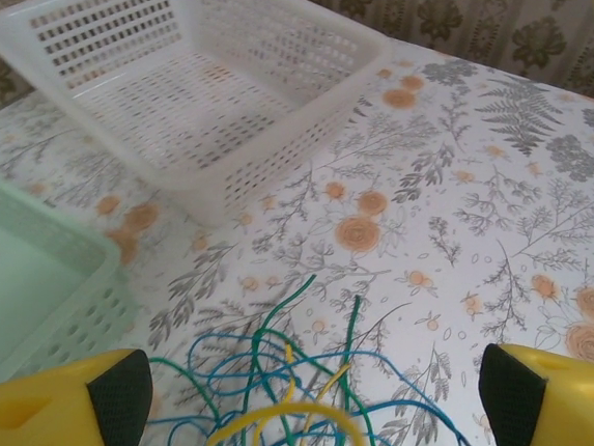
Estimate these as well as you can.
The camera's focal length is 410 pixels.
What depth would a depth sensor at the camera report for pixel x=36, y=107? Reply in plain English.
The depth is 48.7 centimeters.
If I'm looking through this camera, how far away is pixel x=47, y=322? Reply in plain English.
About 23.1 centimeters from the camera.
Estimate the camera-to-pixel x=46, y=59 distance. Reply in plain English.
Roughly 45.0 centimeters.
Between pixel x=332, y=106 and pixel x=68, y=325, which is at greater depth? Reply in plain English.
Pixel x=332, y=106, it's more distant.
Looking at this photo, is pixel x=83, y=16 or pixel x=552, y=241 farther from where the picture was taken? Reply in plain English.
Pixel x=83, y=16, by depth.
